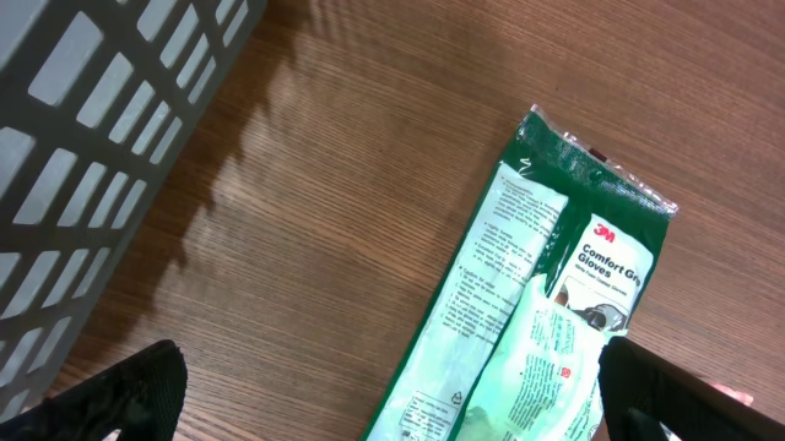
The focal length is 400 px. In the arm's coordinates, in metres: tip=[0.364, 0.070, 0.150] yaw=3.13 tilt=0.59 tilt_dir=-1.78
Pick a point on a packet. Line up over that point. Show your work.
Packet: at (568, 224)
Spot straight below the gripper: (357, 305)
Offset right in the image ~ 0.140 m
Offset up in the image ~ 0.055 m
Image right, in the arm's axes = (cos(yaw), sin(yaw)) = (cos(3.13), sin(3.13)) = (-1.000, 0.012)
Image up, in the arm's axes = (-sin(yaw), cos(yaw)) = (-0.012, -1.000)
Move = offset right * image right + offset up * image up = 0.140 * (-1.000, 0.012) + 0.055 * (-0.012, -1.000) = (-0.141, -0.053) m
Goal = tip + move = (0.364, 0.070) + (-0.141, -0.053) = (0.223, 0.017) m
Distance to move = sqrt((-0.141)**2 + (-0.053)**2) = 0.151 m
Lined up already (within 0.02 m)? 0.151 >= 0.02, so no
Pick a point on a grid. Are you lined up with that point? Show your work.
Grid: at (115, 65)
Spot straight below the gripper: (357, 305)
Offset right in the image ~ -0.090 m
Offset up in the image ~ 0.091 m
Image right, in the arm's axes = (cos(yaw), sin(yaw)) = (cos(3.13), sin(3.13)) = (-1.000, 0.012)
Image up, in the arm's axes = (-sin(yaw), cos(yaw)) = (-0.012, -1.000)
Move = offset right * image right + offset up * image up = -0.090 * (-1.000, 0.012) + 0.091 * (-0.012, -1.000) = (0.089, -0.092) m
Goal = tip + move = (0.364, 0.070) + (0.089, -0.092) = (0.453, -0.022) m
Distance to move = sqrt(0.089**2 + (-0.092)**2) = 0.128 m
Lined up (within 0.02 m)? 0.128 >= 0.02, so no
